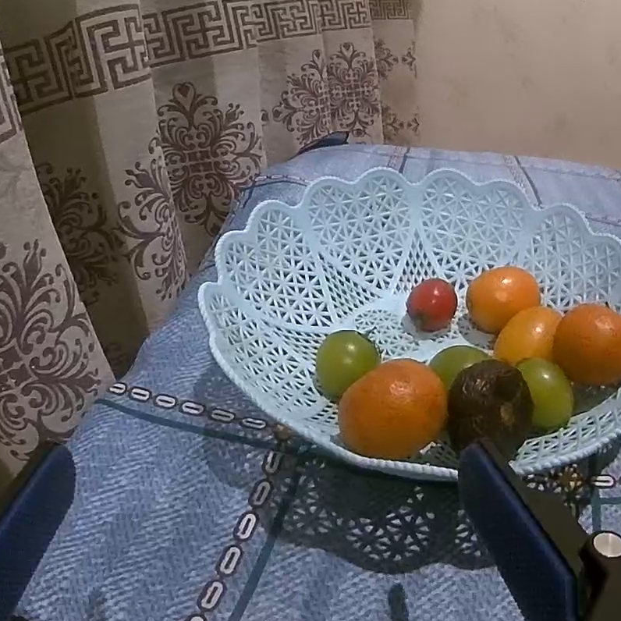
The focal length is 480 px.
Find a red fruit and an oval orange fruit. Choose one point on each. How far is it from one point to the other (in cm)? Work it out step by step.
Red fruit: at (434, 302), depth ~ 23.6 cm
Oval orange fruit: at (503, 291), depth ~ 21.8 cm
Difference in the image plane ~ 3.2 cm
Depth difference = 23.6 - 21.8 = 1.8 cm
Distance = sqrt(difference in the image plane**2 + depth difference**2) = sqrt(3.2**2 + 1.8**2) = 3.7 cm
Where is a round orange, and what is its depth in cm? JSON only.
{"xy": [391, 414], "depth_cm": 14.9}
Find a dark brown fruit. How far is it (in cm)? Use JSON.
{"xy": [491, 397], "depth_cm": 15.1}
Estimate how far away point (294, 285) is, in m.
0.263
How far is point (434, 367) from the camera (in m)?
0.194
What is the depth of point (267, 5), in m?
0.495
